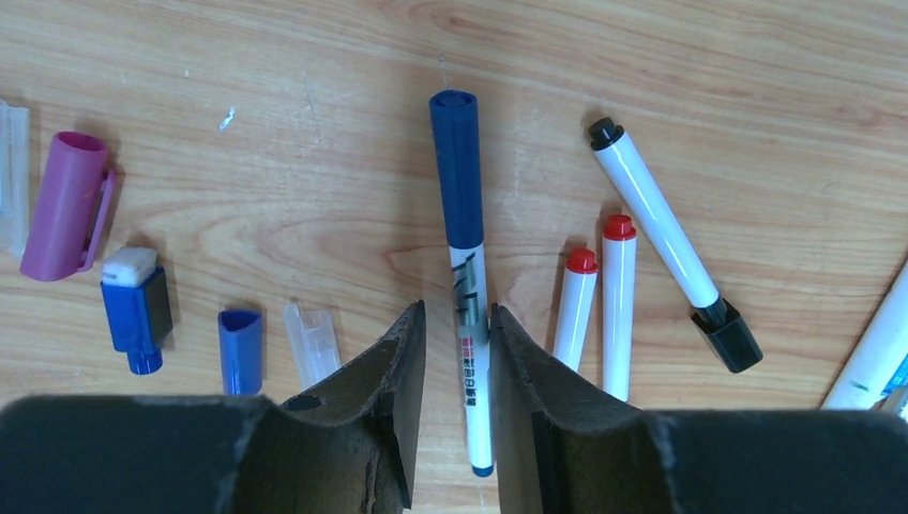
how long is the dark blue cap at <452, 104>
close to 0.040 m

